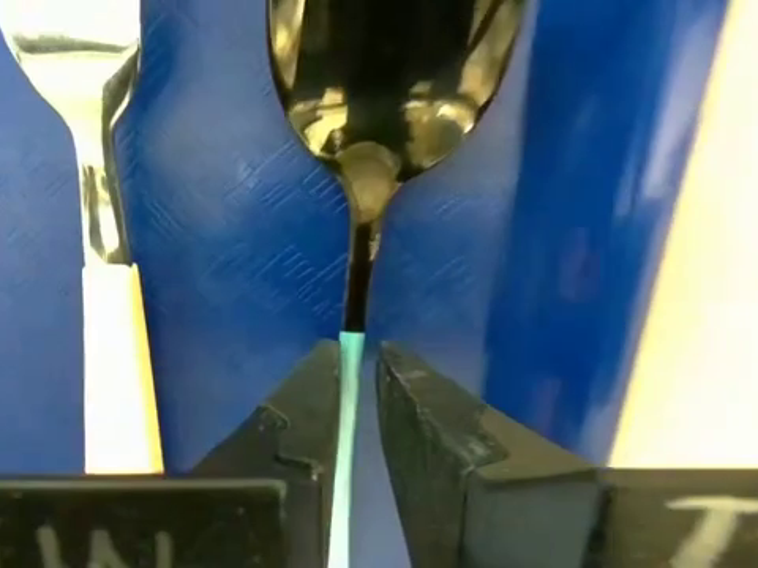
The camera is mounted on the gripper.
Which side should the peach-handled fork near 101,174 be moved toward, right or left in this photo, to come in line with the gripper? right
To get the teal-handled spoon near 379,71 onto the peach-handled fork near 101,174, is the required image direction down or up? down
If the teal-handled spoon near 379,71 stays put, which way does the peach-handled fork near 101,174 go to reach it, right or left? right
